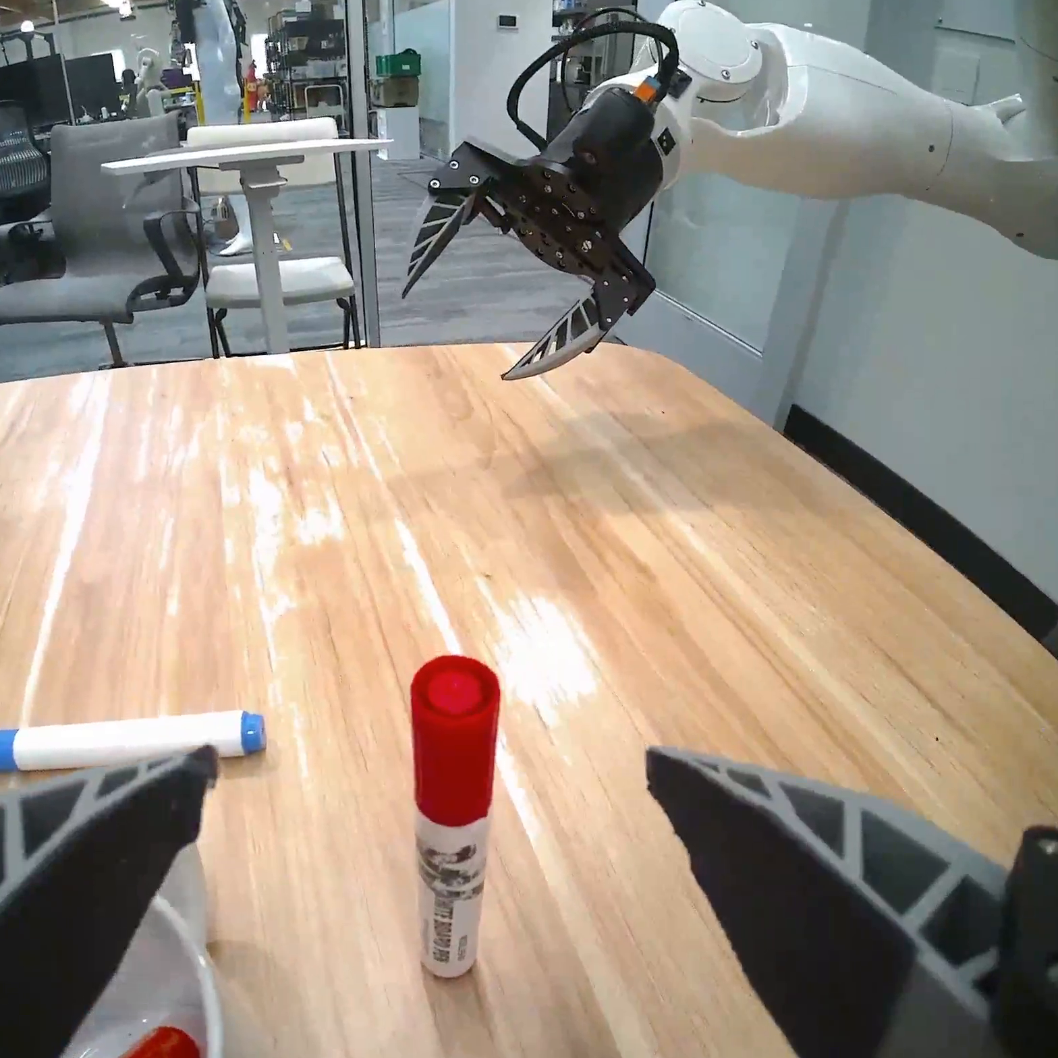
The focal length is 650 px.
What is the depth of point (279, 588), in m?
0.345
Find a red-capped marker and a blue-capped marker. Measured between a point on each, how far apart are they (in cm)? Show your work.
Red-capped marker: pixel (455, 691), depth ≈ 12.0 cm
Blue-capped marker: pixel (233, 733), depth ≈ 25.4 cm
Difference in the image plane ≈ 9.3 cm
Depth difference = 25.4 - 12.0 = 13.4 cm
Distance = √(difference in the image plane² + depth difference²) = √(9.3² + 13.4²) = 16.3 cm
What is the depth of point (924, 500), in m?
1.582
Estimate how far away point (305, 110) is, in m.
4.320
